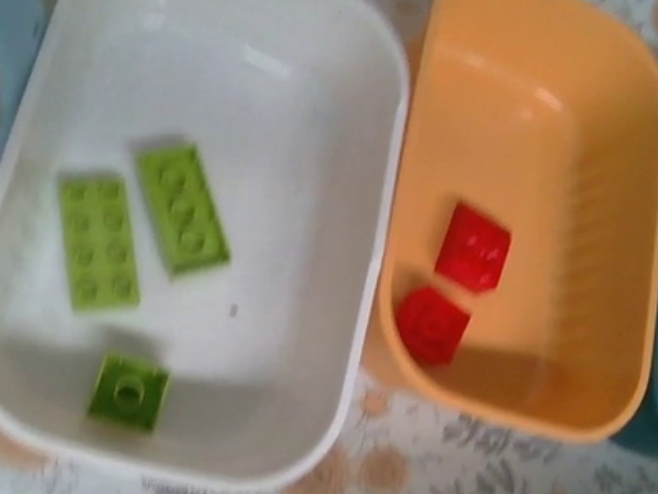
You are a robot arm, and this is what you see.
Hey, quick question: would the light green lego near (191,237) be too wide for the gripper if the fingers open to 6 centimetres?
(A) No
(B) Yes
A
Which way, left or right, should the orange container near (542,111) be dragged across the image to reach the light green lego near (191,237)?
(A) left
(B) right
A
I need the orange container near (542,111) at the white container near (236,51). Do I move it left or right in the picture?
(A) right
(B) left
B
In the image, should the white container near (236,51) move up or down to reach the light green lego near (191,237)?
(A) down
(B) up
A
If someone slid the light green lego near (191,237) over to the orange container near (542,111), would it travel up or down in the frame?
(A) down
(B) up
B
